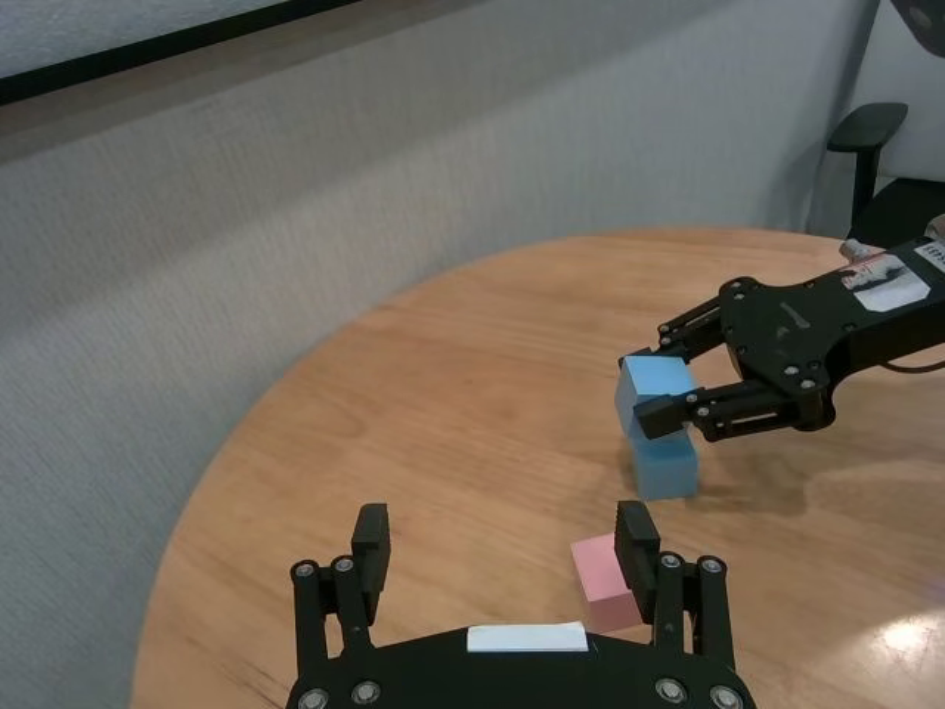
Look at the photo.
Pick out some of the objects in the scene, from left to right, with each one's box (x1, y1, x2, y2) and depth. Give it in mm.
- pink cube: [571, 535, 642, 632], 249 mm
- black office chair: [827, 103, 945, 248], 1062 mm

